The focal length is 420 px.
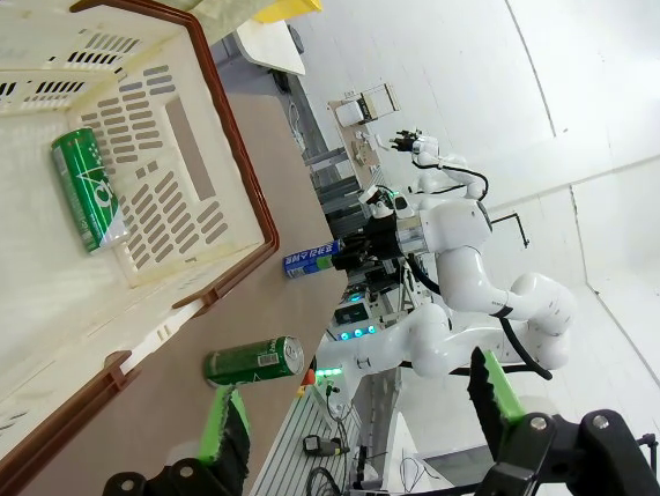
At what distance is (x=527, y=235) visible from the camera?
13.759 ft

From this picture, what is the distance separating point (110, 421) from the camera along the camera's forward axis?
1.215 feet

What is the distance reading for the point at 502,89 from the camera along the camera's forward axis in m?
3.733

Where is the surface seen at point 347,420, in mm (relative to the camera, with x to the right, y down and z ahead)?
(54, 537, 1232)

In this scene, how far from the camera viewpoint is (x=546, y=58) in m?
3.448

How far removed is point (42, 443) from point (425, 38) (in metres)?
4.372

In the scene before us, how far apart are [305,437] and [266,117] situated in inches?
32.33

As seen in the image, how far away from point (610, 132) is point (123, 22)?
4532 mm

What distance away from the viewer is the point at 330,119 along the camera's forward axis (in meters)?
4.370

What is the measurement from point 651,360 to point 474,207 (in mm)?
3259

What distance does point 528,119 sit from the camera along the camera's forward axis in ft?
12.320

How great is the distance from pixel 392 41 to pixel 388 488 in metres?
3.971

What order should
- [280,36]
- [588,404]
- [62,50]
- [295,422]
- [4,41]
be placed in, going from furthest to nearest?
[588,404] > [280,36] > [295,422] > [62,50] > [4,41]

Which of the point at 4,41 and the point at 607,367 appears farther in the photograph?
the point at 607,367

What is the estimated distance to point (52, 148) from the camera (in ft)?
1.259

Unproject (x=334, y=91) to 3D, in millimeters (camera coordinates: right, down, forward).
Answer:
(50, -1663, 4255)

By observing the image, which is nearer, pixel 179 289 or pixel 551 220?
pixel 179 289

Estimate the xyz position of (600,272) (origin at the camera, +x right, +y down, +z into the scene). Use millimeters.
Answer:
(3068, 260, 4061)

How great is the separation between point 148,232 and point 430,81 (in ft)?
13.337

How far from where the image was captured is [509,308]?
0.821 m

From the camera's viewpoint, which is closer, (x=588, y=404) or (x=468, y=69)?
(x=588, y=404)

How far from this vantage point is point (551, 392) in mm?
3061

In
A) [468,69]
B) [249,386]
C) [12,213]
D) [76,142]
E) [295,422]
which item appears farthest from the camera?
[468,69]
